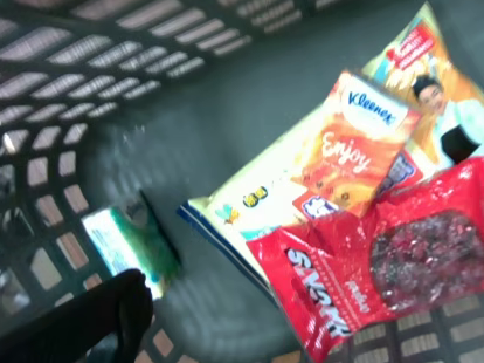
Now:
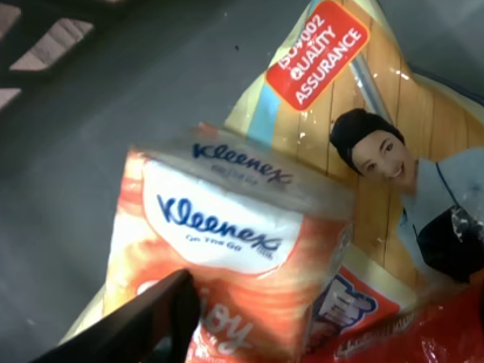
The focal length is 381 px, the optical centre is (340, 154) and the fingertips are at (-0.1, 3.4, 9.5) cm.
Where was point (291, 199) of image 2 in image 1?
[403, 102]
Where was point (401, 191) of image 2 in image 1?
[437, 114]
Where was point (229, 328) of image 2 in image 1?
[360, 160]
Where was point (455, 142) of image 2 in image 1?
[464, 96]
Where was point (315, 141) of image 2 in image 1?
[403, 86]
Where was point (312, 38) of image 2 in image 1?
[412, 39]
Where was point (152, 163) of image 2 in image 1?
[352, 78]
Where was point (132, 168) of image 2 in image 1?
[342, 79]
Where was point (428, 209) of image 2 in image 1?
[448, 124]
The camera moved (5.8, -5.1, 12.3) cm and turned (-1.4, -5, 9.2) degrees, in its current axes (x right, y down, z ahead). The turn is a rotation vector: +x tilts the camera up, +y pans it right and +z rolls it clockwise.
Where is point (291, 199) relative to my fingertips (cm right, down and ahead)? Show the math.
Match in image 1: (403, 102)
Lens distortion: small
Without the rotation = (403, 102) rotated by (1.4, 5, -9.2) degrees = (428, 79)
Shift in x = 428 - 291 = 137 px
Pixels from centre = 428 - 340 = 88 px
Depth = (focal length * move right - pixels from centre * move ahead) / shift = (381 * 5.8 - 88 * 12.3) / 137 = (2209.8 - 1082.4) / 137 = 1127.4 / 137 = 8.2 cm
Right of the camera = (x - centre x) * depth / focal length = (291 - 340) * 8.2 / 381 = -1.1 cm
Down from the camera = (y - centre y) * depth / focal length = (199 - 154) * 8.2 / 381 = 1.0 cm
From the fingertips = (right, down, depth) - fingertips = (-1.1, 1.0, 8.2) - (-0.1, 3.4, 9.5) = (-1.0, -2.4, -1.3) cm
Between the fingers? no
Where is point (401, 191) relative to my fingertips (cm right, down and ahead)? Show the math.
Match in image 1: (437, 114)
Lens distortion: small
Without the rotation = (437, 114) rotated by (1.4, 5, -9.2) degrees = (465, 85)
Shift in y = 85 - 191 = -106 px
Pixels from centre = 85 - 154 = -69 px
Depth = (focal length * move down - pixels from centre * move ahead) / shift = (381 * (-5.1) - (-69) * 12.3) / (-106) = (-1943.1 - (-848.7)) / (-106) = -1094.4 / (-106) = 10.3 cm
Right of the camera = (x - centre x) * depth / focal length = (401 - 340) * 10.3 / 381 = 1.6 cm
Down from the camera = (y - centre y) * depth / focal length = (191 - 154) * 10.3 / 381 = 1.0 cm
From the fingertips = (right, down, depth) - fingertips = (1.6, 1.0, 10.3) - (-0.1, 3.4, 9.5) = (1.7, -2.4, 0.8) cm
Between the fingers? no
